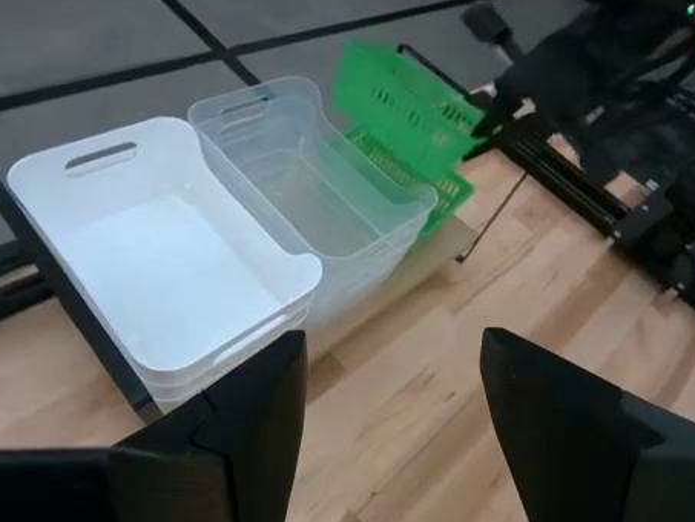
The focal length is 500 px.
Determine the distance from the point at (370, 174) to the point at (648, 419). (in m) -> approximately 0.435 metres
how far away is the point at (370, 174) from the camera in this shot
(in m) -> approximately 0.487 metres
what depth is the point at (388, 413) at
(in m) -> approximately 0.483 metres
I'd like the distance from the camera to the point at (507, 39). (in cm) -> approximately 40.5 centimetres
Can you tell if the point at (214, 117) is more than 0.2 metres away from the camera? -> yep
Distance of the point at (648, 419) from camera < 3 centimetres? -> nope
